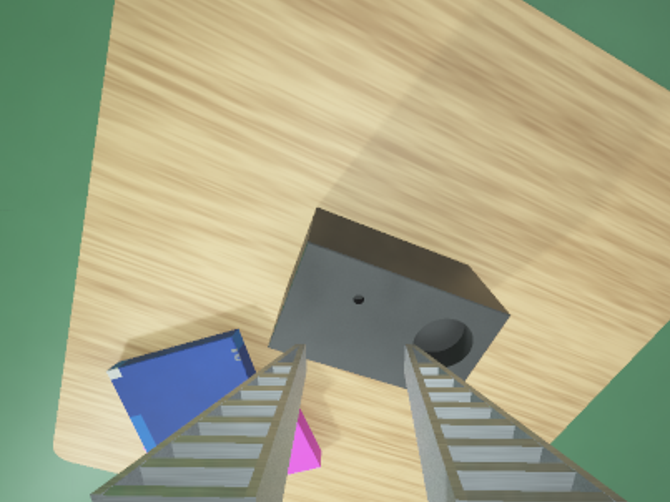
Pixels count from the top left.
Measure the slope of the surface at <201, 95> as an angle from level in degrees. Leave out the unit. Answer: 0
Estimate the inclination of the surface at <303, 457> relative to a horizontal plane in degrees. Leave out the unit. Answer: 1
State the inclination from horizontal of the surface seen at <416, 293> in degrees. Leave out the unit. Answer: 1
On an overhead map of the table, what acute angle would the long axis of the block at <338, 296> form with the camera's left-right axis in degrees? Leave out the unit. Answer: 21
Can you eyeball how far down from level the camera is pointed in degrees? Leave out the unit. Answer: 68
